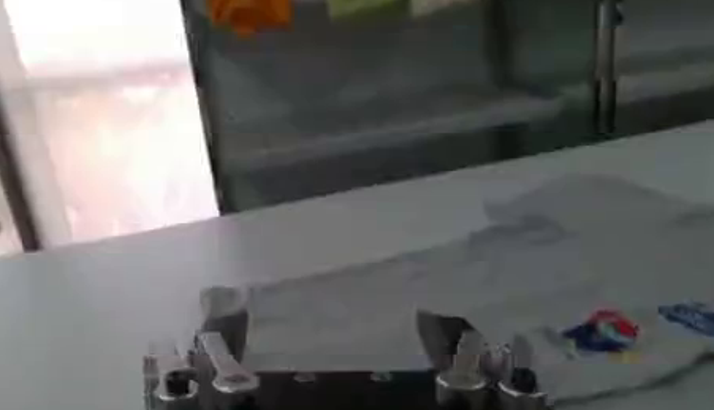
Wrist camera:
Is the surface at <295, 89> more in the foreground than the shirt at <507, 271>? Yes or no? no
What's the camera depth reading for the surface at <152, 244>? 63.3 centimeters
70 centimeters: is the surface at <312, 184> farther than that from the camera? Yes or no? yes
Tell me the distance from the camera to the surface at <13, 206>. 165.4 centimeters
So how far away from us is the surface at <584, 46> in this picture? 177.2 centimeters
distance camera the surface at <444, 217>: 63.7 centimeters
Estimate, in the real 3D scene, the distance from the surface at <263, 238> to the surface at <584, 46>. 153.2 centimeters
